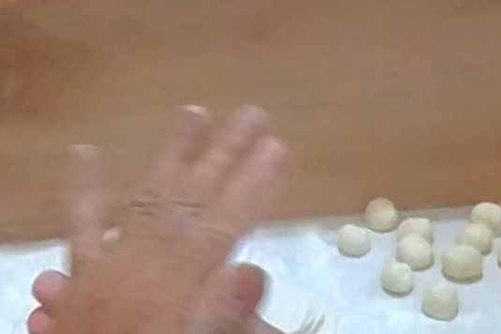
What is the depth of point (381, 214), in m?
0.570
